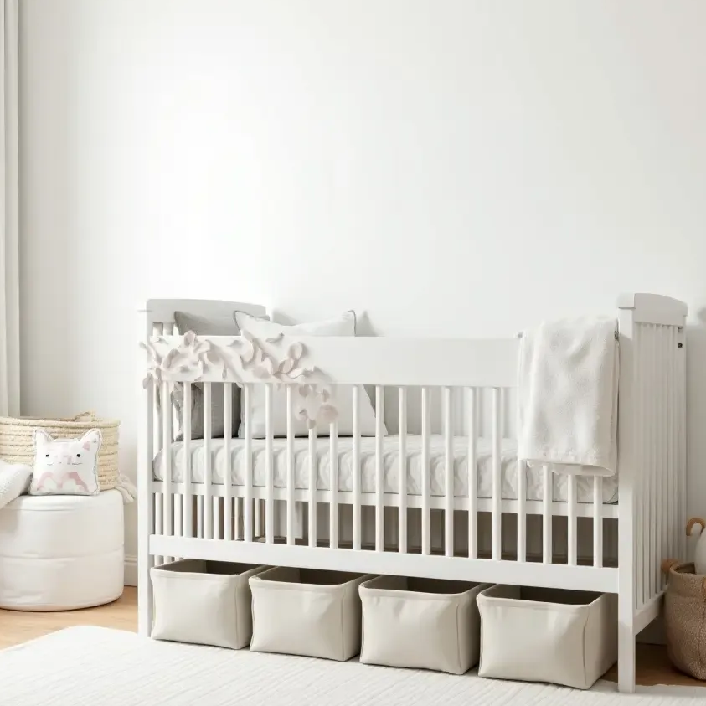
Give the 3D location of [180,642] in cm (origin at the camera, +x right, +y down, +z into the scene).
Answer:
(-44, 75, 295)

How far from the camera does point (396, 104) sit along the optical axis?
3322 mm

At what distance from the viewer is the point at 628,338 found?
2.48 meters

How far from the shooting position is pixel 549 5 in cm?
312

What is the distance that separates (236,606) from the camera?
9.42 ft

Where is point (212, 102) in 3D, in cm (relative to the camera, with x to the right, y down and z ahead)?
(-44, -79, 359)

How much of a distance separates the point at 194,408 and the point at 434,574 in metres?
0.80

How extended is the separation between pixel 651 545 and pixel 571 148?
1.10 meters

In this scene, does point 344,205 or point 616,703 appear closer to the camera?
point 616,703

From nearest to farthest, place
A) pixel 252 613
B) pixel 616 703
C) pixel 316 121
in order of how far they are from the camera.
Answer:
pixel 616 703
pixel 252 613
pixel 316 121

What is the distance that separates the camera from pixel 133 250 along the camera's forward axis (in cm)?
372

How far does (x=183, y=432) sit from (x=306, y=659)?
0.68 m

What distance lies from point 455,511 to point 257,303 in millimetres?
919

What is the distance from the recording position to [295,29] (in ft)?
11.4

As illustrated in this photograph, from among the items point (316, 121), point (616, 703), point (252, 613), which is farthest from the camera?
point (316, 121)

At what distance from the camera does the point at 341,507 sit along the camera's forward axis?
3264mm

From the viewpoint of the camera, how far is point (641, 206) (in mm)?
3020

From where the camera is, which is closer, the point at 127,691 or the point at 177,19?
the point at 127,691

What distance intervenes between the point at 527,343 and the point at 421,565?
0.60m

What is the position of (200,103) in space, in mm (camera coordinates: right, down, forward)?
(-481, -788, 3608)

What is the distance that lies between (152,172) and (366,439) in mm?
1244

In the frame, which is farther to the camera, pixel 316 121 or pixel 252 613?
pixel 316 121

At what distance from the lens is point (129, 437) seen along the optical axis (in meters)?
3.77
